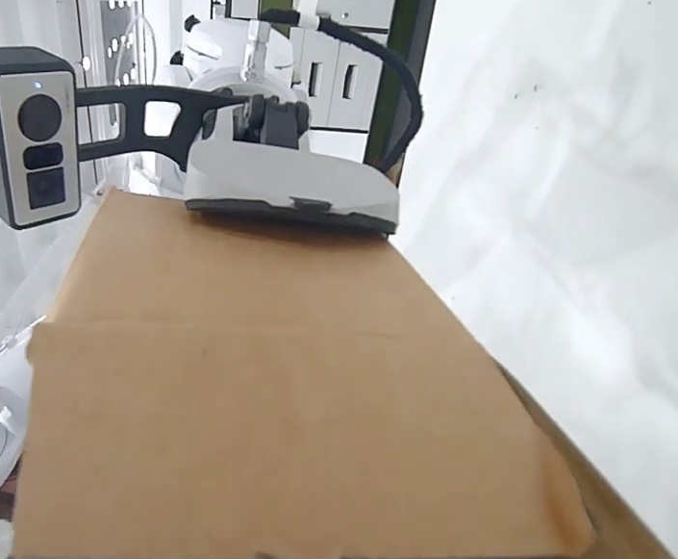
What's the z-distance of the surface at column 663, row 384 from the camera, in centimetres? 23.3 cm
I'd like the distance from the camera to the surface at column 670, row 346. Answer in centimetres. 23.1 cm
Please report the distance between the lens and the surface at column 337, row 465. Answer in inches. 2.6 in
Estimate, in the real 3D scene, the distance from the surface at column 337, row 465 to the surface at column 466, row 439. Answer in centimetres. 2.2 cm
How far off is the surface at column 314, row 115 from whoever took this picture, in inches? 68.5 in
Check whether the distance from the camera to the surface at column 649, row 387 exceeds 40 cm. no
